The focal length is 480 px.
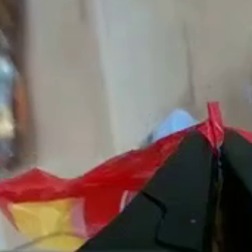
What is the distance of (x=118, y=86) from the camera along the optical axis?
25.3 cm

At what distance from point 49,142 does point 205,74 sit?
0.092m

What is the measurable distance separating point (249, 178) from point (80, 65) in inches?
7.45

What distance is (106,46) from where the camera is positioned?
0.254 metres

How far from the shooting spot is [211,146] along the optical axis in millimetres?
96

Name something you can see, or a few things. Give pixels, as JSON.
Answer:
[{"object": "red snack bag", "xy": [60, 199]}]

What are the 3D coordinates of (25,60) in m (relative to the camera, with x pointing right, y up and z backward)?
(-0.054, 0.036, -0.270)

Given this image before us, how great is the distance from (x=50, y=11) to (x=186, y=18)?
76 millimetres

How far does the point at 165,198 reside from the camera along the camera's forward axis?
7.4 cm

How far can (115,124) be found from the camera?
0.836 ft

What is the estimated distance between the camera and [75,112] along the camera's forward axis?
26.2 centimetres

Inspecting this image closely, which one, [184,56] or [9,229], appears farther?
[9,229]

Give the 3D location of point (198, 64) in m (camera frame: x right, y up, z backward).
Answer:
(0.037, 0.031, -0.239)

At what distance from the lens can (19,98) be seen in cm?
26.4

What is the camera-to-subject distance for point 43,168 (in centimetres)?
27.0

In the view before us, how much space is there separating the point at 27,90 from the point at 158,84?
0.244ft

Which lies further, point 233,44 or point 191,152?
point 233,44

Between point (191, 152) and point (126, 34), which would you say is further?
point (126, 34)
